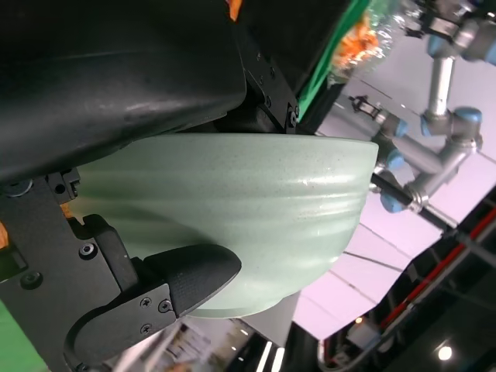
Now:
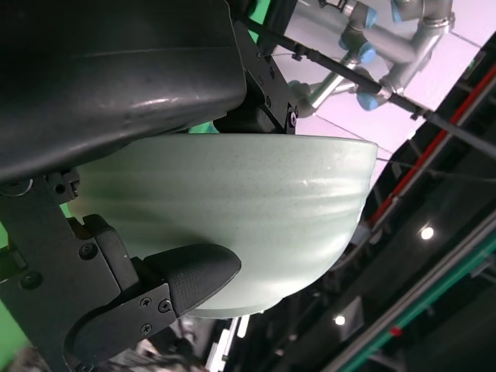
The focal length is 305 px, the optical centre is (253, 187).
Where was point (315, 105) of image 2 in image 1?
hidden
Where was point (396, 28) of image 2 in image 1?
[424, 141]
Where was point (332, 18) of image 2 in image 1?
[364, 123]
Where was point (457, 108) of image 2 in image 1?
[480, 221]
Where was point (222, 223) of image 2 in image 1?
moved
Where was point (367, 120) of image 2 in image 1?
[390, 222]
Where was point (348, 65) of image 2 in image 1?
[375, 168]
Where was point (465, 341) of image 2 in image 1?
out of view
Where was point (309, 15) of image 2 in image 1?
[342, 117]
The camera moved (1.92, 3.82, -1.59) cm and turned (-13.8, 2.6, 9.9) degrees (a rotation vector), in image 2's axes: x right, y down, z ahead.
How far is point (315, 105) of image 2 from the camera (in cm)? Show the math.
Match in image 1: hidden, so can't triangulate
Depth ≈ 140.2 cm
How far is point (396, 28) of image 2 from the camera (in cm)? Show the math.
Match in image 1: (424, 141)
Lens distortion: small
Without the rotation = (424, 141) rotated by (13.8, -2.6, -9.9) degrees = (402, 34)
Shift in x = 402 - 396 = 6 px, too small to triangulate
Depth ≈ 139.8 cm
